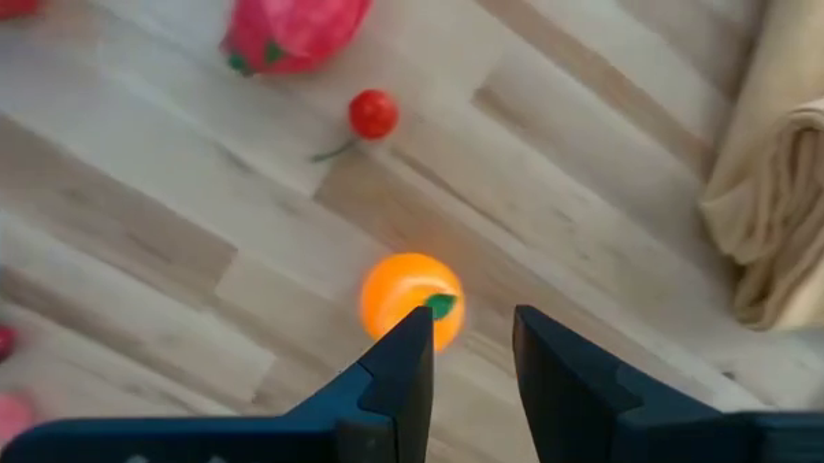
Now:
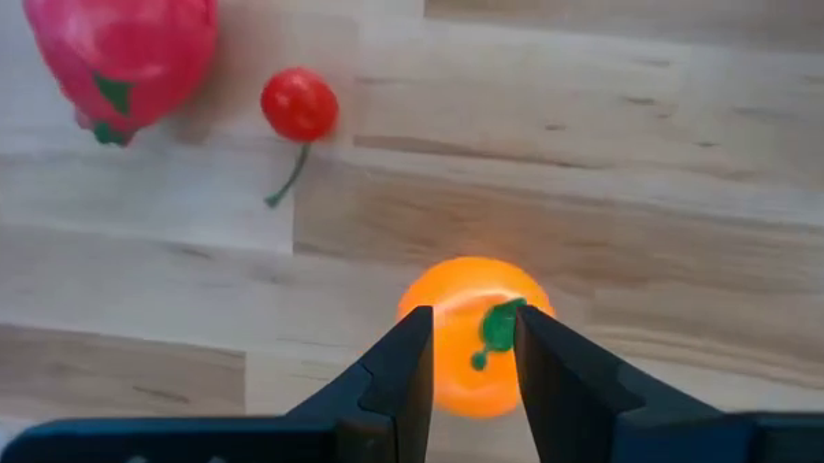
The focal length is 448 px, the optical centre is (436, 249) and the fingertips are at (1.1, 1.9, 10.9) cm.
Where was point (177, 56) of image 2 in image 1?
[319, 50]
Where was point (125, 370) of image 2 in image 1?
[130, 219]
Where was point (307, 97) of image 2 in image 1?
[382, 114]
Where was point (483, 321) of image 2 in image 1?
[427, 299]
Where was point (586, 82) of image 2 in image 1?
[540, 190]
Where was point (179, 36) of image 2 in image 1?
[328, 39]
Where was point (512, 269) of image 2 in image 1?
[451, 275]
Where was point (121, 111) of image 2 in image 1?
[265, 62]
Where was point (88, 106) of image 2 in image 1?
[243, 46]
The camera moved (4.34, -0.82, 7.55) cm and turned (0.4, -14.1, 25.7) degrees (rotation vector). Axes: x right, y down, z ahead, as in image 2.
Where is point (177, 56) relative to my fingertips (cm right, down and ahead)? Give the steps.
Same point in image 1: (319, 50)
Lens distortion: small
Without the rotation = (319, 50) rotated by (-0.4, 14.1, -25.7) degrees = (359, 107)
Shift in x = 359 - 177 = 182 px
Pixels from centre = 359 - 436 = -77 px
Depth = (focal length * move right - pixels from centre * move ahead) / shift = (448 * 4.34 - (-77) * 7.55) / 182 = (1944.32 - (-581.35)) / 182 = 2525.67 / 182 = 13.9 cm
Right of the camera = (x - centre x) * depth / focal length = (177 - 436) * 13.9 / 448 = -8.0 cm
Down from the camera = (y - centre y) * depth / focal length = (56 - 249) * 13.9 / 448 = -6.0 cm
From the fingertips = (right, down, depth) - fingertips = (-8.0, -6.0, 13.9) - (1.1, 1.9, 10.9) = (-9.1, -7.9, 3.0) cm
Is that point where the fingertips would close? no
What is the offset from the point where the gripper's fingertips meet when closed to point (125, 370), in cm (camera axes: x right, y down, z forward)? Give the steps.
Same point in image 1: (130, 219)
Lens distortion: small
Without the rotation = (130, 219) rotated by (-0.4, 14.1, -25.7) degrees = (283, 322)
Shift in x = 283 - 125 = 158 px
Pixels from centre = 283 - 436 = -153 px
Depth = (focal length * move right - pixels from centre * move ahead) / shift = (448 * 4.34 - (-153) * 7.55) / 158 = (1944.32 - (-1155.15)) / 158 = 3099.47 / 158 = 19.6 cm
Right of the camera: about -13.9 cm
Down from the camera: about 5.4 cm
From the fingertips = (right, down, depth) - fingertips = (-13.9, 5.4, 19.6) - (1.1, 1.9, 10.9) = (-15.0, 3.5, 8.7) cm
Is that point where the fingertips would close? no
